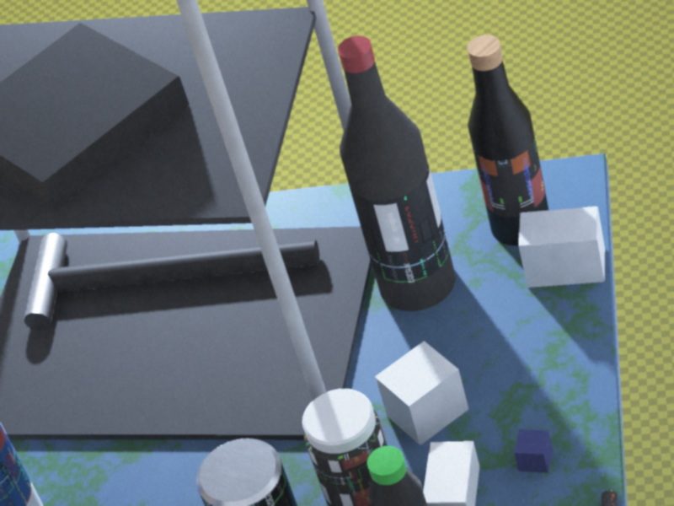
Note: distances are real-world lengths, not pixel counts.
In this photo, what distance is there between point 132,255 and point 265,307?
17.5 centimetres

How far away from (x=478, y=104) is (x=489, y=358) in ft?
0.772

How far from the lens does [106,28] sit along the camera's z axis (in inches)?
73.12

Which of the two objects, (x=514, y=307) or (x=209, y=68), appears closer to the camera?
(x=209, y=68)

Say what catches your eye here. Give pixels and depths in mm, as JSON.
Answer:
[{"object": "bottle", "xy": [503, 144], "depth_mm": 1866}]

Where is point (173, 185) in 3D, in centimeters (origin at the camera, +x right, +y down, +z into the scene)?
(-13.7, -5.7, 168.5)

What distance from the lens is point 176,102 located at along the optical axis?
1741mm

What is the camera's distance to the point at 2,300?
6.725 ft

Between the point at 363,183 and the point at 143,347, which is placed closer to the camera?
the point at 363,183

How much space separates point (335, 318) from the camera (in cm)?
193.3

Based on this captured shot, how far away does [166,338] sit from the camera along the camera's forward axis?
196.2 centimetres

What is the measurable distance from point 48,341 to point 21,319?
49 millimetres

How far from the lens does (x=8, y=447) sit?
1772mm

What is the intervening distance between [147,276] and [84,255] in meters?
0.099

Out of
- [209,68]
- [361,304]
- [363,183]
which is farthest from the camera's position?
[361,304]

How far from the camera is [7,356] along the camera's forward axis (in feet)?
6.536

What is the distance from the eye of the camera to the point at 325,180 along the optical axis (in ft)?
9.868

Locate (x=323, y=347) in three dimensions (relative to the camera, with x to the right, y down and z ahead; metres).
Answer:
(-0.012, 0.089, 1.910)
